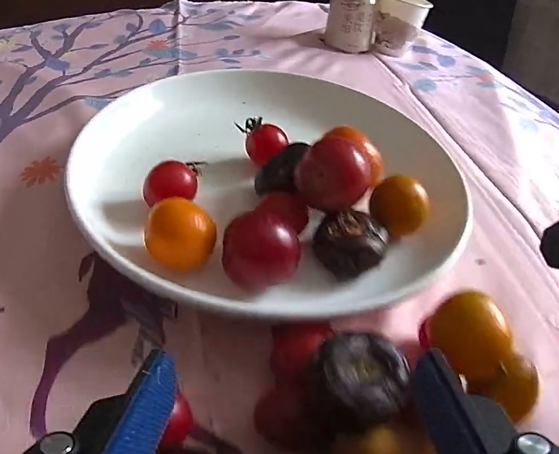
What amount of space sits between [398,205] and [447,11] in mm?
1395

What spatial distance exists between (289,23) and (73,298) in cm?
54.3

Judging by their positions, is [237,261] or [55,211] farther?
[55,211]

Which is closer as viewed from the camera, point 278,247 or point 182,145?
point 278,247

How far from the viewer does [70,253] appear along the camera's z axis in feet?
0.780

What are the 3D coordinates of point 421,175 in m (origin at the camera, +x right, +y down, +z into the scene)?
(0.102, -0.038, 0.308)

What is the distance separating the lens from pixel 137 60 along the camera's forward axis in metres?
0.465

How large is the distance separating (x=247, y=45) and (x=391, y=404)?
0.484m

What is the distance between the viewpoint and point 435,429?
0.305 feet

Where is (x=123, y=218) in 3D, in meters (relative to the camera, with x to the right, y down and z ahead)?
(-0.092, -0.006, 0.250)

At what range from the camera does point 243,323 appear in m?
0.219

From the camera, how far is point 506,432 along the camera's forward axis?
0.249 ft

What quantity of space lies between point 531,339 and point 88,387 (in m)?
0.240

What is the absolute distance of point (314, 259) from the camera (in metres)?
0.245

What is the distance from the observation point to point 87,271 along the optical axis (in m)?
0.230

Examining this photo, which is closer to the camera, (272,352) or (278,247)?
(272,352)

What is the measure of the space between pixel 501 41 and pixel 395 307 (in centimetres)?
162.4

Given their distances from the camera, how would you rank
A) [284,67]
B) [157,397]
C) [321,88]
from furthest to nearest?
[284,67], [321,88], [157,397]

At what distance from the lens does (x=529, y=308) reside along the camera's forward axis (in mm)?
243

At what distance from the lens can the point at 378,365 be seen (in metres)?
0.158

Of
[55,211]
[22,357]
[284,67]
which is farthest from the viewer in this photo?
[284,67]

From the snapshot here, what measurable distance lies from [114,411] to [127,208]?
186 millimetres

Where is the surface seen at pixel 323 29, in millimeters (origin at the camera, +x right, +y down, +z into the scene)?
(63, -294, 610)
